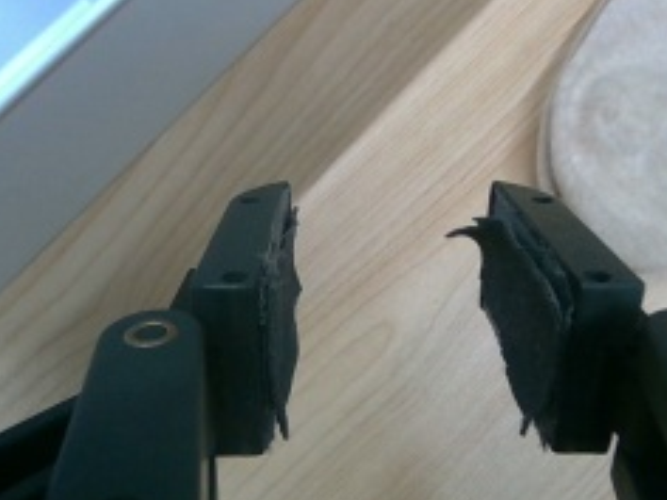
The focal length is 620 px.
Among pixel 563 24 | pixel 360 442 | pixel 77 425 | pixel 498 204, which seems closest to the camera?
pixel 77 425

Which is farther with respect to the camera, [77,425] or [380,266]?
[380,266]

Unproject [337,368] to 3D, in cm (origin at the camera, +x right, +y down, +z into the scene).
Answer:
(0.1, 3.5, 18.4)

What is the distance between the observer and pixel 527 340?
3.63 inches

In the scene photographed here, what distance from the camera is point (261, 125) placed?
0.193 meters

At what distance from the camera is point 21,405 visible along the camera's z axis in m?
0.179

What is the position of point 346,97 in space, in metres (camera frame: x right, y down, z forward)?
(0.004, -0.049, 0.195)

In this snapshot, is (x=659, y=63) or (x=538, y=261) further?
(x=659, y=63)

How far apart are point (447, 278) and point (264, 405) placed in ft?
0.376

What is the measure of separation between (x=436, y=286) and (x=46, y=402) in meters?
0.120

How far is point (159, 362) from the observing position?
0.072 m

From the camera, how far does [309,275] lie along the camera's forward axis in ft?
0.614

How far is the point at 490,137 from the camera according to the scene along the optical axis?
0.196 m

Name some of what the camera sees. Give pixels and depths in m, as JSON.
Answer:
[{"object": "white box", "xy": [18, 170], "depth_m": 0.131}]

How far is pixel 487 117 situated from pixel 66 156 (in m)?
0.125

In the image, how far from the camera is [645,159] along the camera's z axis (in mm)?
197

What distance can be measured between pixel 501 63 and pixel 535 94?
0.015 meters

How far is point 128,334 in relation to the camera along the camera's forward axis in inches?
3.03
